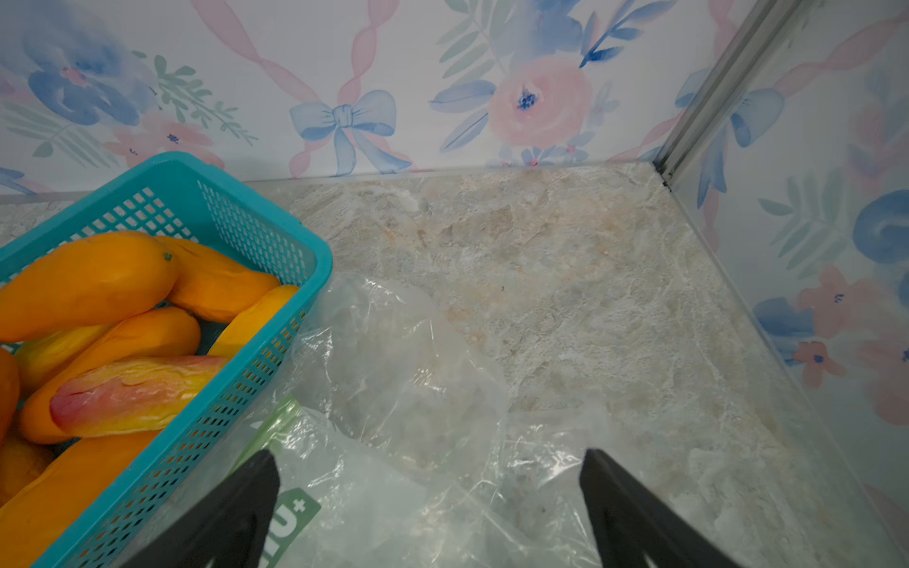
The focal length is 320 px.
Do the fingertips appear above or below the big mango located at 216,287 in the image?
below
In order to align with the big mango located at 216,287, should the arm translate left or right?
left
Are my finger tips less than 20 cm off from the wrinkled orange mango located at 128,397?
no
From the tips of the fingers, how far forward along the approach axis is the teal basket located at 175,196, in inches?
~12.0 in
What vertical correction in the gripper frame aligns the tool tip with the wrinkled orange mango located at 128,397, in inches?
3.7 in down
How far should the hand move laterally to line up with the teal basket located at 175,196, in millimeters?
301 mm left
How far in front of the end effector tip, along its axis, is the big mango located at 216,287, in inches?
~9.3 in
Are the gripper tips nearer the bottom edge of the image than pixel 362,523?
no
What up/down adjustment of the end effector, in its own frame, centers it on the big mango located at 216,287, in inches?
2.5 in down
